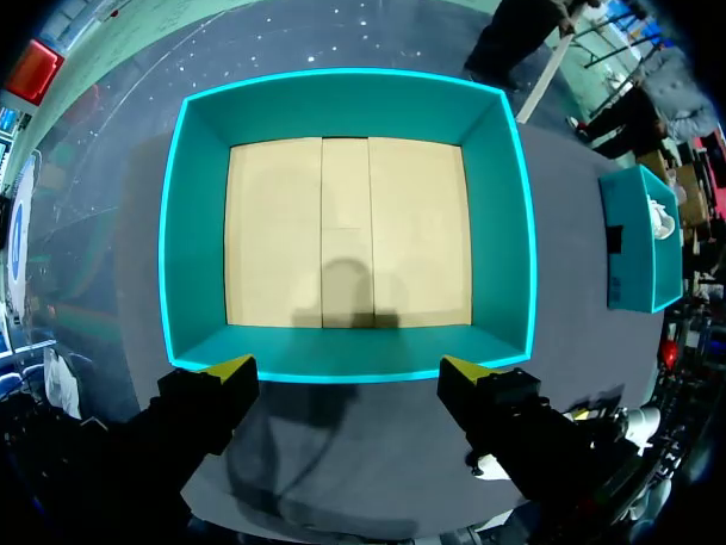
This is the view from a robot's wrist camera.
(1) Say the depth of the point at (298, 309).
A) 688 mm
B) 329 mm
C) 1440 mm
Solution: B
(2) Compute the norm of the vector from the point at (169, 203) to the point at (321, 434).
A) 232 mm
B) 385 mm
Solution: B
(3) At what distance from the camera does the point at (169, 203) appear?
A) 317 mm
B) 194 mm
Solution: B
